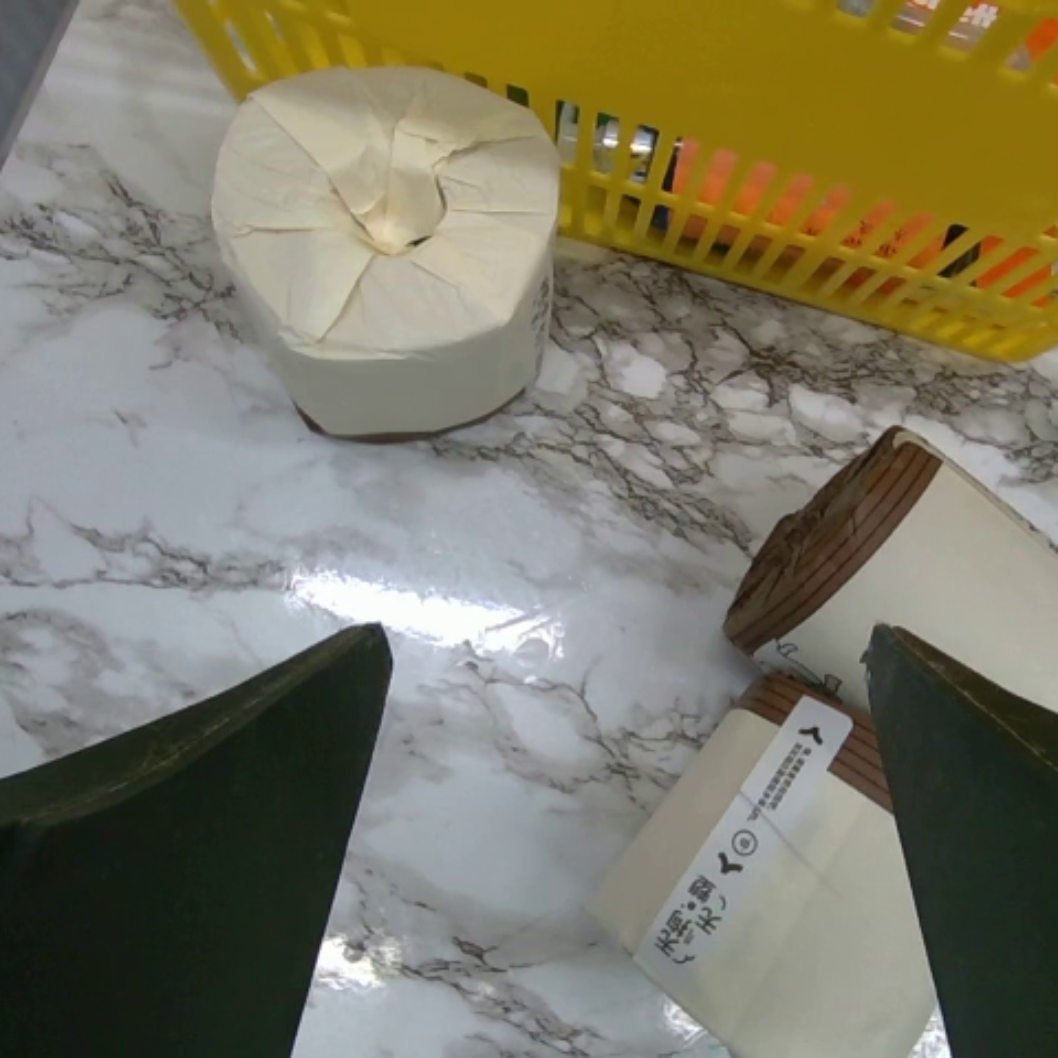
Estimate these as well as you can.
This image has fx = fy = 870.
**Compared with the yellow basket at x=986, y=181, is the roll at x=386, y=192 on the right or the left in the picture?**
left

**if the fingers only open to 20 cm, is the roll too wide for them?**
nope

